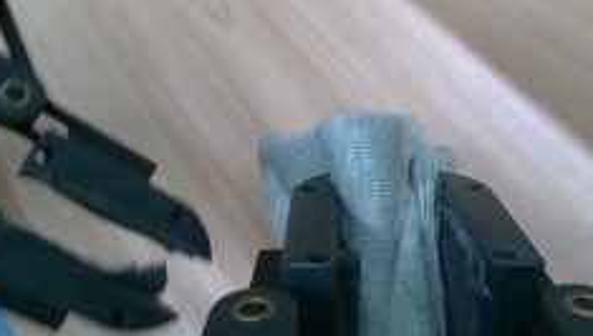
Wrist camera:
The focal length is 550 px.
Give the depth of the spot at pixel (357, 221) relative to the camera.
Roughly 8.4 centimetres from the viewpoint.

camera to the spot at pixel (523, 132) distance pls
About 14.6 centimetres.

How far from the spot at pixel (523, 132) is the spot at pixel (548, 145)?
Just about 0.8 centimetres.

